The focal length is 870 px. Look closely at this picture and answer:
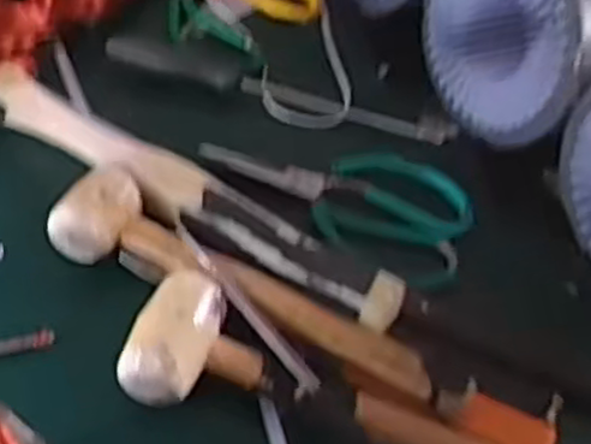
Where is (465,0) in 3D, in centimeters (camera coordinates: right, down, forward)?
(11.8, -15.8, 66.0)

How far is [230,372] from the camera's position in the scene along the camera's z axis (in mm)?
485

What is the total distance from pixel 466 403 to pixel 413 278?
0.10 metres

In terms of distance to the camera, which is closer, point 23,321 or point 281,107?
point 23,321

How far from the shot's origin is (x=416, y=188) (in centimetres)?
63.3

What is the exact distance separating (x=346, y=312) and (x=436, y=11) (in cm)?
28.3

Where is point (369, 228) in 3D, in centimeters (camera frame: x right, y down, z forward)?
(4.7, 0.4, 59.0)

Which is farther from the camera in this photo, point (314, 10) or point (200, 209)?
point (314, 10)

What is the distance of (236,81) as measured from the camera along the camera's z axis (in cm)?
66.1

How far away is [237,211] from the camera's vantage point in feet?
1.76

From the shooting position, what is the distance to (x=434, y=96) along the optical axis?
0.71 metres

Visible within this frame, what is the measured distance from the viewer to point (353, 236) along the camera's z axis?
0.58 meters

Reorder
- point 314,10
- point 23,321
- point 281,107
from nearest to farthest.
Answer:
point 23,321, point 281,107, point 314,10

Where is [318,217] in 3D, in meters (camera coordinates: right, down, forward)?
(0.014, -0.003, 0.587)

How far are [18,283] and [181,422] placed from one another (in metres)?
0.14

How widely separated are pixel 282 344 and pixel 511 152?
254mm

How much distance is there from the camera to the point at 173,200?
1.797ft

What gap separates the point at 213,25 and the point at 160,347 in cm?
34.2

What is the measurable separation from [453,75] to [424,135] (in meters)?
0.06

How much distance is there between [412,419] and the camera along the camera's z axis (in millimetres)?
487

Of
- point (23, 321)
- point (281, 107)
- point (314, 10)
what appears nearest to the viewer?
point (23, 321)

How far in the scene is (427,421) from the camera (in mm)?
485

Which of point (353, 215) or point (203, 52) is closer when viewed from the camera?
point (353, 215)
